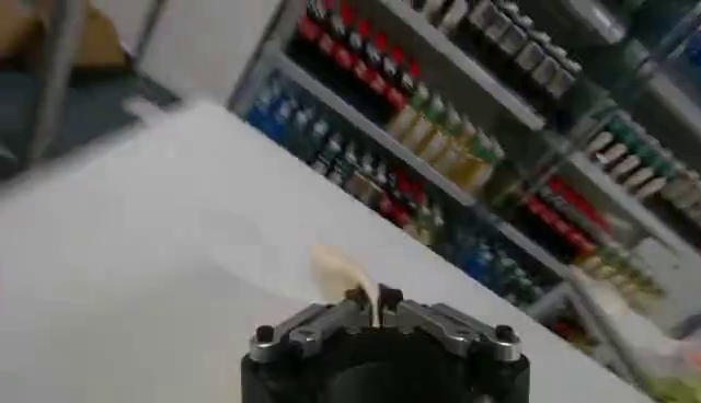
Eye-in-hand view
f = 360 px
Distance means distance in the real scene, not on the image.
[request] What's the as-the-crow-flies distance from the spot at (595, 215) to the spot at (659, 258)? Reply in plain English.
[reply] A string stretched from the spot at (595, 215) to the spot at (659, 258) would measure 2.0 ft.
[request] Estimate the camera's range to the spot at (597, 139). Reply in plain English.
[reply] Looking through the camera, the spot at (597, 139) is about 4.2 ft away.
[request] What's the camera's distance to the spot at (659, 258)? Reply in plain English.
[reply] From the lens, the spot at (659, 258) is about 5.7 ft away.
